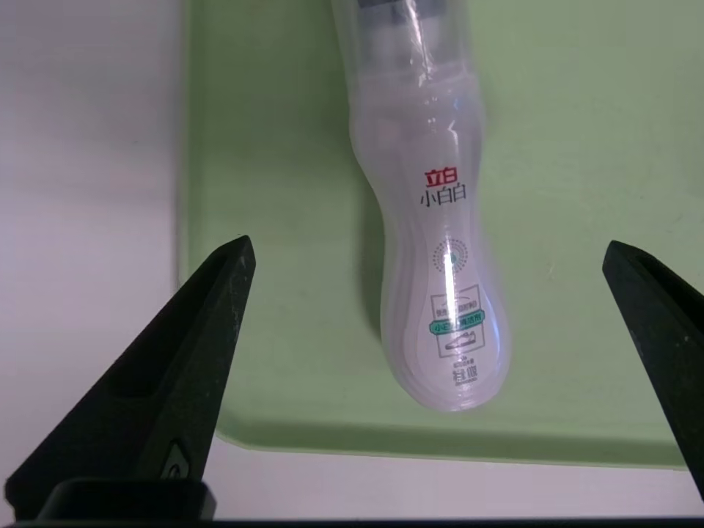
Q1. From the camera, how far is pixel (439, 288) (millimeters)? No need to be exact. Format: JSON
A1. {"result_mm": 152}

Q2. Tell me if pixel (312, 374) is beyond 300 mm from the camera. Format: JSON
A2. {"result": false}

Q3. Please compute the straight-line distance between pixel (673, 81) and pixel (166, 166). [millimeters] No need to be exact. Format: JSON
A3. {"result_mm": 189}

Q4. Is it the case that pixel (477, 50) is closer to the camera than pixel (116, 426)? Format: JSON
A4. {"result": false}

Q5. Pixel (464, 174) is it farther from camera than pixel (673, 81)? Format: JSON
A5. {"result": false}

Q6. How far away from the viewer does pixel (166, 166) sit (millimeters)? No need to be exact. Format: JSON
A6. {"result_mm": 174}

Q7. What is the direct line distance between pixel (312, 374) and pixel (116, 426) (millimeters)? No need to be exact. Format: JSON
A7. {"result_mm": 137}

